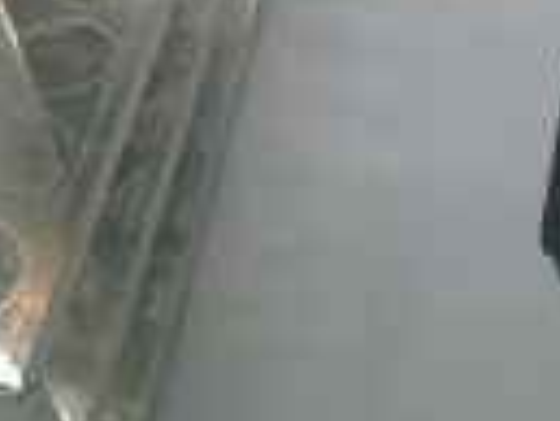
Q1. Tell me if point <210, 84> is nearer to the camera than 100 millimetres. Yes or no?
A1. no

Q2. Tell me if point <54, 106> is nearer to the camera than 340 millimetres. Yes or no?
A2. yes

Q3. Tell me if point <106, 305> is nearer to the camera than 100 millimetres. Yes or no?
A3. no

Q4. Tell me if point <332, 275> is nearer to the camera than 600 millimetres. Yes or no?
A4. yes

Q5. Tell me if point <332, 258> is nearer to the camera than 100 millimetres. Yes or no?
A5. no

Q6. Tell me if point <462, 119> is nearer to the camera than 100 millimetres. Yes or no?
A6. no

